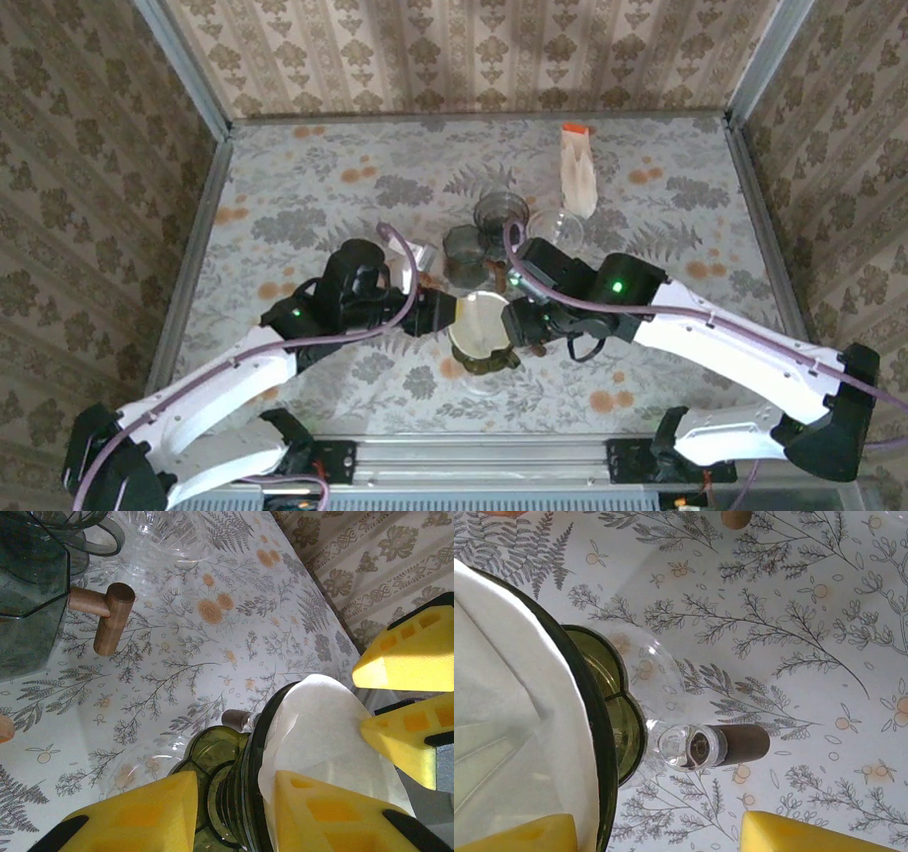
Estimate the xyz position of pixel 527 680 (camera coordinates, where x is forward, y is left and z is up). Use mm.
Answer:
(88, 36, 0)

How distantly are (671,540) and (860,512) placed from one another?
0.410 feet

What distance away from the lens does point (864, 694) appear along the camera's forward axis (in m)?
0.263

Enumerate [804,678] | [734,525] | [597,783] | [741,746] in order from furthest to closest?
[804,678] > [734,525] > [741,746] > [597,783]

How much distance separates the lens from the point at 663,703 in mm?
275

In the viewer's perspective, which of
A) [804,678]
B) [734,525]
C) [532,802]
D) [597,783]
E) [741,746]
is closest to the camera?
[597,783]

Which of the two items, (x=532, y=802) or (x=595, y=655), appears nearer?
(x=532, y=802)

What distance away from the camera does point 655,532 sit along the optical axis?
0.271 meters

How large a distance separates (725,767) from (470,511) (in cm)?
27.0

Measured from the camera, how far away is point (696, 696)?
273 mm

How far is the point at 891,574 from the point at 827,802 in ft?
0.513

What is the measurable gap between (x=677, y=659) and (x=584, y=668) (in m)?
0.189

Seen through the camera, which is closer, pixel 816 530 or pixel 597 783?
pixel 597 783

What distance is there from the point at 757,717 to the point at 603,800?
0.645 feet

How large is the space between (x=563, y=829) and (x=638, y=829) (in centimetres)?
21.3

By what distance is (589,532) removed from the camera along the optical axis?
0.903 feet

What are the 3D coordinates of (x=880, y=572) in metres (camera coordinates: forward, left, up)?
(0.260, -0.130, 0.071)

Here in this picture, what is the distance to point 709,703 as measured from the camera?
0.272 m

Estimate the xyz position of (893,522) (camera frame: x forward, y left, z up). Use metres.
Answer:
(0.258, -0.138, 0.103)

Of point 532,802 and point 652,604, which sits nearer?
point 532,802

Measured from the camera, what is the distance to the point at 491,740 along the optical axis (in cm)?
12.3

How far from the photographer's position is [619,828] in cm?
28.1

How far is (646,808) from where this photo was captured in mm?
279
